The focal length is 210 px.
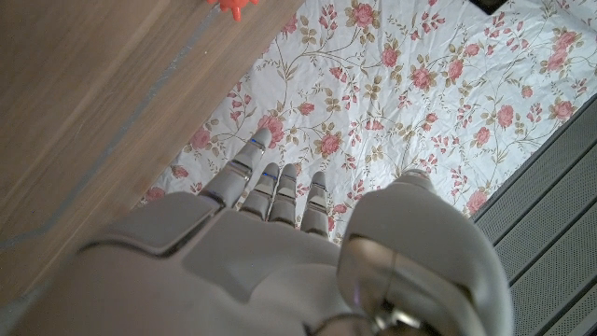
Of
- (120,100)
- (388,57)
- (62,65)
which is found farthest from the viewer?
(388,57)

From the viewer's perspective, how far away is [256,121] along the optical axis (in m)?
0.59

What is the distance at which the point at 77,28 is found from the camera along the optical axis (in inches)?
7.04

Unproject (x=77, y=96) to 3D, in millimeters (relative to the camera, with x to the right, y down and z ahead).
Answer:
(-239, -77, 221)

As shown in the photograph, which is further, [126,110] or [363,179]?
[363,179]

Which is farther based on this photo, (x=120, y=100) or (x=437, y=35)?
(x=437, y=35)

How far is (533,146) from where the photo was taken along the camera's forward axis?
68.9 cm

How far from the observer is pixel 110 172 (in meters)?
0.37

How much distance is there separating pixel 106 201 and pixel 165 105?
0.24 metres

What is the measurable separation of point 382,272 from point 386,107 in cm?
65.3

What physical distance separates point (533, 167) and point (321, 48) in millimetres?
1523

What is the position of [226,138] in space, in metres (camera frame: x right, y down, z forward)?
(-0.216, -0.096, 0.589)

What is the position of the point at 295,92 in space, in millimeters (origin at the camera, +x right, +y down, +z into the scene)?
(-20, -216, 587)

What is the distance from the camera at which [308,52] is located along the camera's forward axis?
571 mm

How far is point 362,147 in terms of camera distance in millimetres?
635

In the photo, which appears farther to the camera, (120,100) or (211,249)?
(120,100)

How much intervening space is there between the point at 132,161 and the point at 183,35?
25.6 centimetres

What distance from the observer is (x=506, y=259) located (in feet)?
3.82

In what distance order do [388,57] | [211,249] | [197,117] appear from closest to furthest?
[211,249], [197,117], [388,57]

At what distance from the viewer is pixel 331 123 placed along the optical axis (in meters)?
0.61

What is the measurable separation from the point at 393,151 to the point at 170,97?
59.0 centimetres

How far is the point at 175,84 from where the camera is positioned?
34.2cm

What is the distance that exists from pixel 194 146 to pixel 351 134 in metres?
0.46
